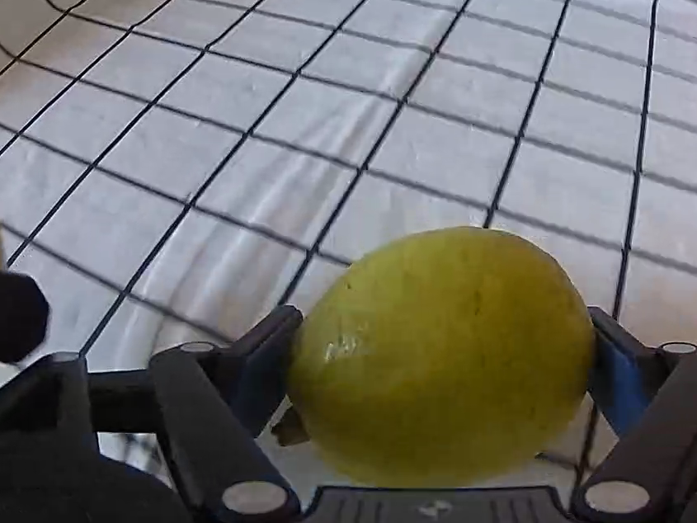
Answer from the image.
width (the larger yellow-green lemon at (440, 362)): 55 mm
